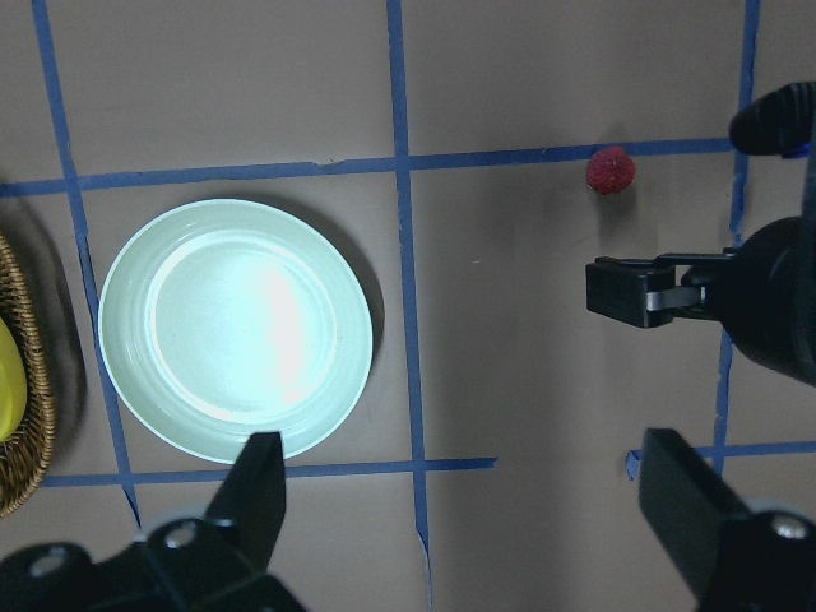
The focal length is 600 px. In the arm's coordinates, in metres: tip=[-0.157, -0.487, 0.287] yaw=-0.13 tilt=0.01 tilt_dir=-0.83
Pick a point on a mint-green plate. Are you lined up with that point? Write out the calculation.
Mint-green plate: at (236, 318)
Going straight down, the gripper lands at: (439, 273)
Offset right in the image ≈ -0.152 m
Offset up in the image ≈ -0.030 m
Image right, in the arm's axes = (cos(yaw), sin(yaw)) = (cos(-0.13), sin(-0.13)) = (0.992, -0.130)
Image up, in the arm's axes = (-sin(yaw), cos(yaw)) = (0.130, 0.992)
Move = offset right * image right + offset up * image up = -0.152 * (0.992, -0.130) + (-0.030) * (0.130, 0.992) = (-0.155, -0.010) m
New position = tip + move = (-0.157, -0.487) + (-0.155, -0.010) = (-0.312, -0.497) m
Length of the move = sqrt((-0.155)^2 + (-0.010)^2) = 0.155 m
Lined up (within 0.02 m)? 0.155 >= 0.02, so no
